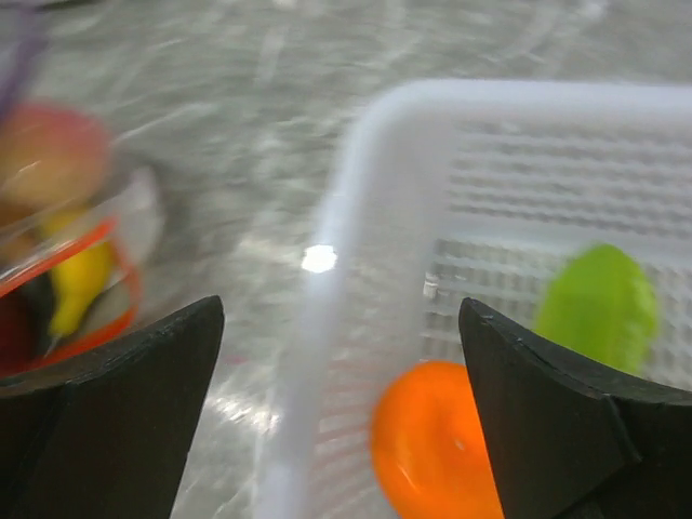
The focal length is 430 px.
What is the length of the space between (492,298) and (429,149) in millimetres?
107

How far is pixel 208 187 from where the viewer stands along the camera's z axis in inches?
12.69

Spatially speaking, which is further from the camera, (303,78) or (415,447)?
(303,78)

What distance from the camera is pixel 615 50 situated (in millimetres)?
287

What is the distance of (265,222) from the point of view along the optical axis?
30.7cm

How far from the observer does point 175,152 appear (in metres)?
0.335

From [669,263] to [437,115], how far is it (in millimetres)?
172

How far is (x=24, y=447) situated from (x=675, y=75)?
367 mm

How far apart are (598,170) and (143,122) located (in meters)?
0.332

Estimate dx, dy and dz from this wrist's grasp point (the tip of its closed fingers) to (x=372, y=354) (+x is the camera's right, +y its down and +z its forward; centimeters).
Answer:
(1.5, 3.2, 7.1)

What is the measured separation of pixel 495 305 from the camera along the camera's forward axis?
10.30 inches

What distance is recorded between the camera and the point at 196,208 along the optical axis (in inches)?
12.61

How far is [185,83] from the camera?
1.141 ft

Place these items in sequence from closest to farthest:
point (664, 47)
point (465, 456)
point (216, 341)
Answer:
1. point (216, 341)
2. point (465, 456)
3. point (664, 47)

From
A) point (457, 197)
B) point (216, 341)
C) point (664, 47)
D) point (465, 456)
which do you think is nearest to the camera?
point (216, 341)

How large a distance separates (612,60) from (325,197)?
21.7 centimetres

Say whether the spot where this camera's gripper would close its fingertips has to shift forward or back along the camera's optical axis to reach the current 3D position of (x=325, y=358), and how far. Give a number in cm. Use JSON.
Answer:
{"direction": "forward", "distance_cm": 2.7}

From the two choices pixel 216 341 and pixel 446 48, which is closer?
pixel 216 341

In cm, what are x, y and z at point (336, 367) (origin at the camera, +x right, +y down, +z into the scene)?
(-0.8, 4.8, 18.7)

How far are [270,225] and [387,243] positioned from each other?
11.6 cm

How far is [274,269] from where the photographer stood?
11.73 inches

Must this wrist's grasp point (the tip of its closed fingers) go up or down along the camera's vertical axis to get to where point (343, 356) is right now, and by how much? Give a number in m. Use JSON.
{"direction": "down", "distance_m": 0.026}

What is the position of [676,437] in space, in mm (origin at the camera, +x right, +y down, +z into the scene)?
(39, 22, 50)

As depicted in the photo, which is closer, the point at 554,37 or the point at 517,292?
the point at 517,292

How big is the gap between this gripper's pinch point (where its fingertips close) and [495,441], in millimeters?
64

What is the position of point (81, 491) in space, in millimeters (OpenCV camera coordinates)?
(-50, 43, 77)

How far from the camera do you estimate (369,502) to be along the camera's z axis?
0.830 feet
